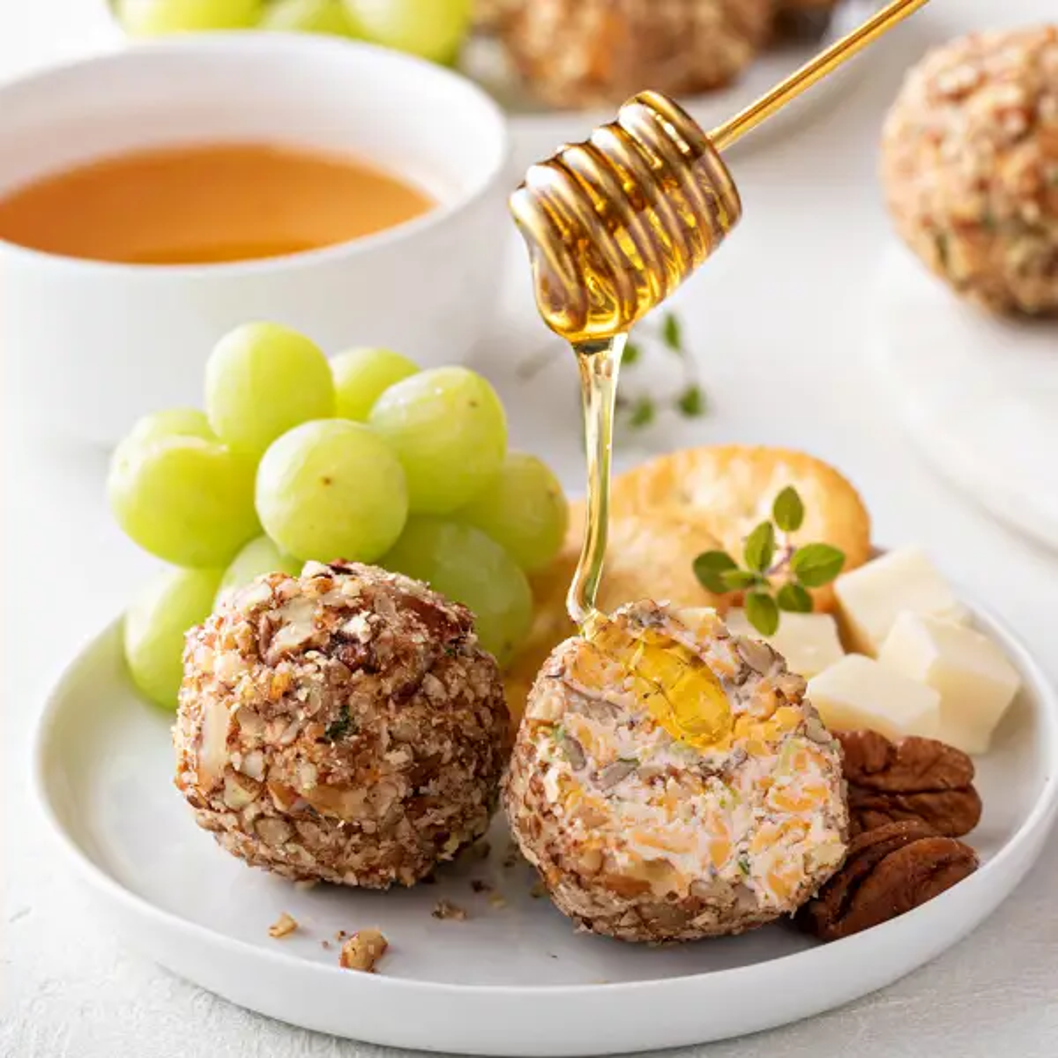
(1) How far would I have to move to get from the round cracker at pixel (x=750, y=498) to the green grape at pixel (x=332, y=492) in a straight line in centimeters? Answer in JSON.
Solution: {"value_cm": 8.6}
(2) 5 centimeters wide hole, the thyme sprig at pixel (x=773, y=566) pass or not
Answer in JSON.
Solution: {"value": true}
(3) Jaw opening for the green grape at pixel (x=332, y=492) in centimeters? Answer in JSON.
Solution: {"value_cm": 2.2}
